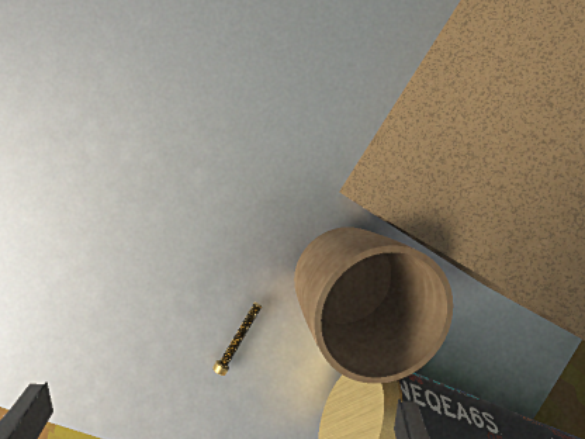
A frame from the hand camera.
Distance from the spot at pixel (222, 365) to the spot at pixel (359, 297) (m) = 0.062 m
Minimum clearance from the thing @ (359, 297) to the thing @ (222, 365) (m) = 0.015 m
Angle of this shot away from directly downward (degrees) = 17 deg
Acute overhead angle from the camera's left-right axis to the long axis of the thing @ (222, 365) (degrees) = 59 deg
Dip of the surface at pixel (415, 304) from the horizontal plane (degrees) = 86 deg
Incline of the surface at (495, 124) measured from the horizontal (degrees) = 50 deg
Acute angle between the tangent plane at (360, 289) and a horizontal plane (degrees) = 0 deg
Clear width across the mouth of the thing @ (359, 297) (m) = 0.044 m
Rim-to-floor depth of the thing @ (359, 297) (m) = 0.040 m
